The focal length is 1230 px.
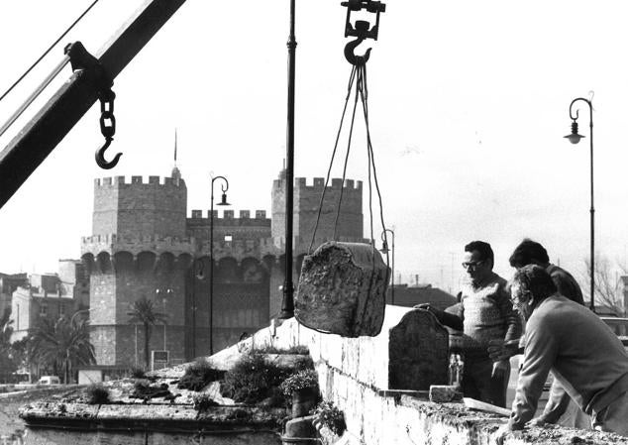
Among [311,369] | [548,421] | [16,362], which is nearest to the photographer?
[548,421]

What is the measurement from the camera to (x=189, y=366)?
12.0 m

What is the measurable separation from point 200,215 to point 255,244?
18.3 feet

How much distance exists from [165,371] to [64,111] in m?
7.76

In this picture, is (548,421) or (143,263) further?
(143,263)

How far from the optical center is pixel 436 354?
19.3ft

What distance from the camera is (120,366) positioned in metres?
64.2

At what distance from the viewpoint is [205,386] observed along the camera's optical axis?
11.4 metres

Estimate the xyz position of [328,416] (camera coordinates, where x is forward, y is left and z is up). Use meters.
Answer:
(7.85, -0.09, -1.24)

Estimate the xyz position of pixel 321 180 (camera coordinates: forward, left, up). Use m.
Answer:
(65.94, -0.40, 2.23)

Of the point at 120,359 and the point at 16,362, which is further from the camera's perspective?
the point at 16,362

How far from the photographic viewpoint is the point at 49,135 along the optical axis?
5.25 metres

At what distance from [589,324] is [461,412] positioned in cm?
64

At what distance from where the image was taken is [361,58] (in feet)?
18.6

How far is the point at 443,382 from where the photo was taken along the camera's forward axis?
591 cm

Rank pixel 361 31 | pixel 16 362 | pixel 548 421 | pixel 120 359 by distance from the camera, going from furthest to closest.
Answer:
pixel 16 362 → pixel 120 359 → pixel 361 31 → pixel 548 421

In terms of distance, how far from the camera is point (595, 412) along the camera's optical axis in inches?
154

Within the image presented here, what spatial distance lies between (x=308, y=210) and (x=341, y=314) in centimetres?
6155

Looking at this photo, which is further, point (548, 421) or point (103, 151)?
point (103, 151)

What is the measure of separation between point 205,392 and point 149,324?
5435 cm

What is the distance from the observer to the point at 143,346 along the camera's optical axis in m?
66.6

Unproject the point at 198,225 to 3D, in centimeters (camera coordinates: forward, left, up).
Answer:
(6944, 651, -17)

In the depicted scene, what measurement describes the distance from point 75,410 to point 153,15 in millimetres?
6567
